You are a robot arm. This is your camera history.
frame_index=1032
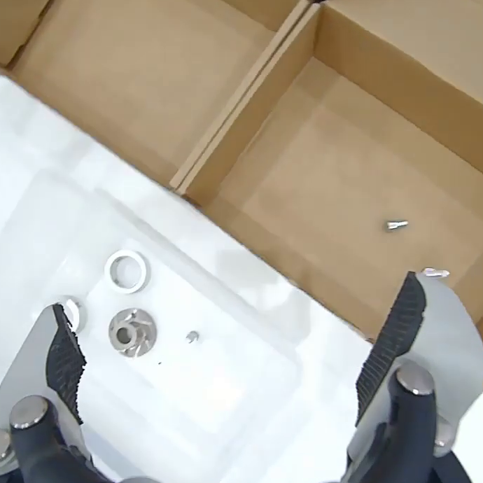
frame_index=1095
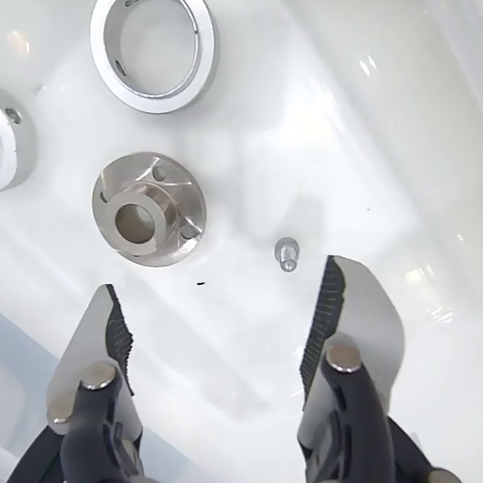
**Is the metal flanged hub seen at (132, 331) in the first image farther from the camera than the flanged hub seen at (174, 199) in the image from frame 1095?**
yes

